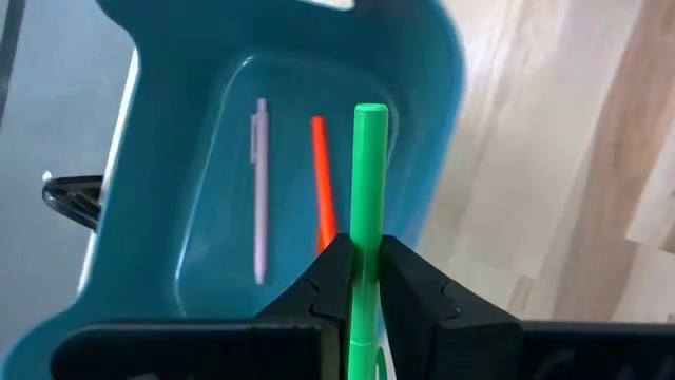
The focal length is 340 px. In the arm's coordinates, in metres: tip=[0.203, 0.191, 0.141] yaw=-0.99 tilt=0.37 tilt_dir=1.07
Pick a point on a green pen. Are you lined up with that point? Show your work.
Green pen: at (368, 181)
Spot straight below the gripper: (390, 212)
Offset right in the image ≈ 0.000 m
Offset up in the image ≈ 0.022 m
Image right, in the arm's axes = (cos(yaw), sin(yaw)) = (cos(-0.99), sin(-0.99)) = (0.549, -0.836)
Image up, in the arm's axes = (-sin(yaw), cos(yaw)) = (0.836, 0.549)
Move = offset right × image right + offset up × image up = 0.000 × (0.549, -0.836) + 0.022 × (0.836, 0.549) = (0.018, 0.012) m
Goal = tip + move = (0.203, 0.191) + (0.018, 0.012) = (0.221, 0.203) m
Distance to move = √(0.018² + 0.012²) = 0.022 m
Lined up (within 0.02 m)? 0.022 ≥ 0.02, so no
